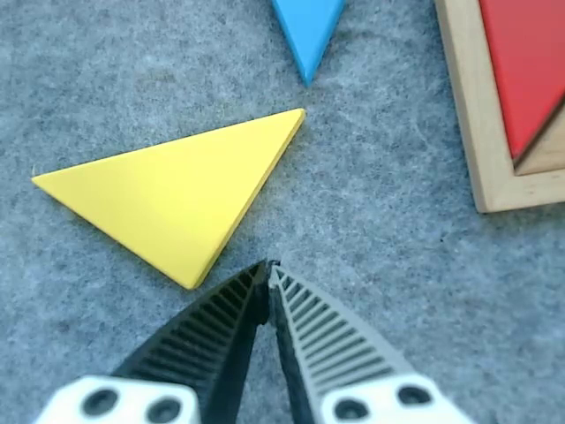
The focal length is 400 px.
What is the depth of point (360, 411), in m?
0.069
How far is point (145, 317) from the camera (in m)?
0.132
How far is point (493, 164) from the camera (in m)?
0.115
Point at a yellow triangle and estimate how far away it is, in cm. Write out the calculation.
Position in the image: (177, 199)
Edges: (167, 142), (203, 279)
Apparent size = √((203 - 167)² + (279 - 142)²) = 142 px
Physical size ≈ 4.5 cm
Depth = focal length × physical size / apparent size = 400 × 4.5 / 142 = 12.7 cm
